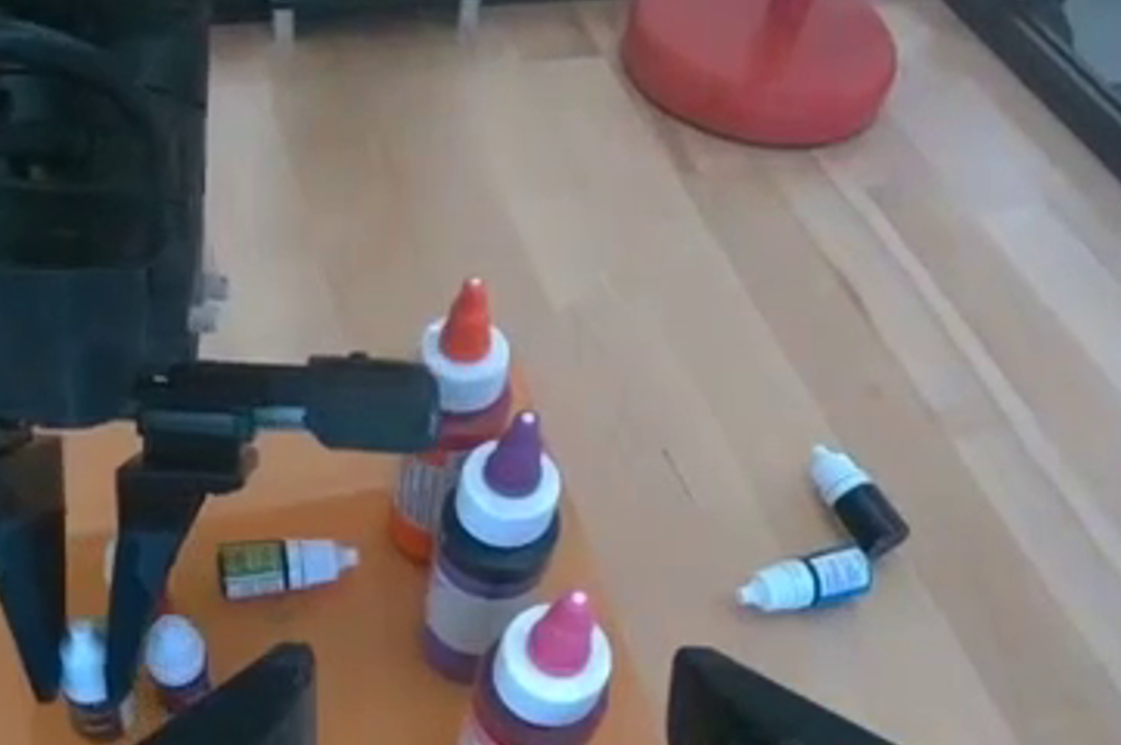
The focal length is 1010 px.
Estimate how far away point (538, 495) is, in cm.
27.3
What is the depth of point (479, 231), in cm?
47.5
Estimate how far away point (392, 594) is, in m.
0.362
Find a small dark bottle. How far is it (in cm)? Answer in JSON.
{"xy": [852, 495], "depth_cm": 38.2}
